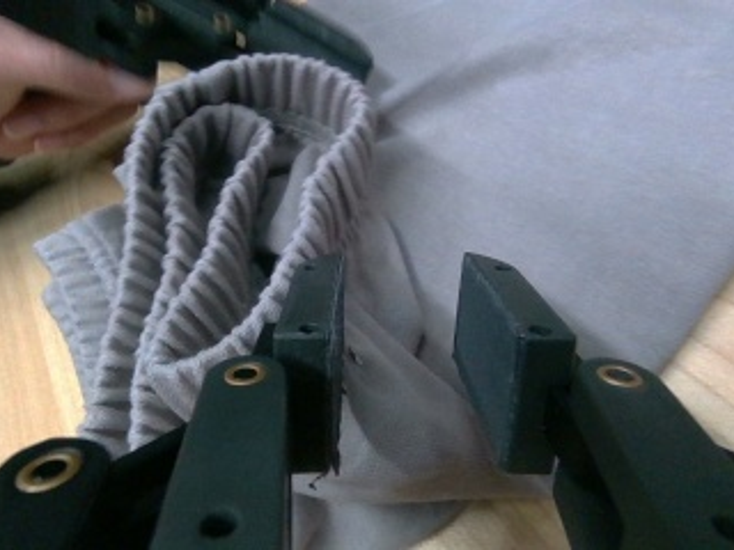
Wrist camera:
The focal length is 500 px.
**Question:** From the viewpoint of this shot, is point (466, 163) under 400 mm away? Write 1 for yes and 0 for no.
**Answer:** 1

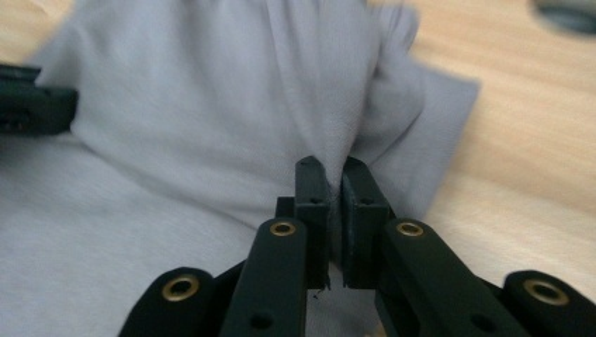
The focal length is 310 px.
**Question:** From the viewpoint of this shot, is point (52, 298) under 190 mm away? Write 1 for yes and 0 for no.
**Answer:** 1

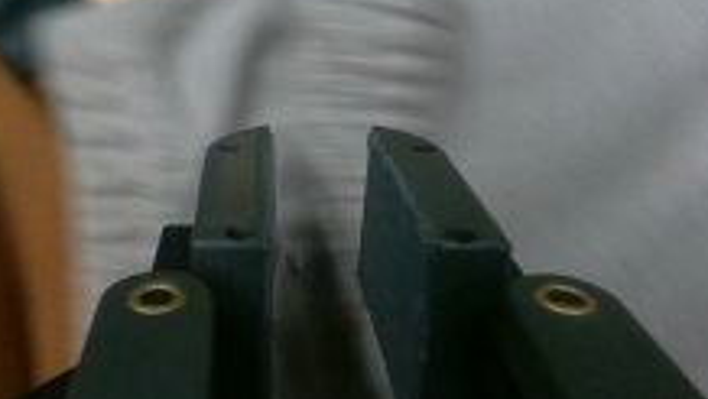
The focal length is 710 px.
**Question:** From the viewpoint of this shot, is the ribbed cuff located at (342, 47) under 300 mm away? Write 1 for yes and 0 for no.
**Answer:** 1

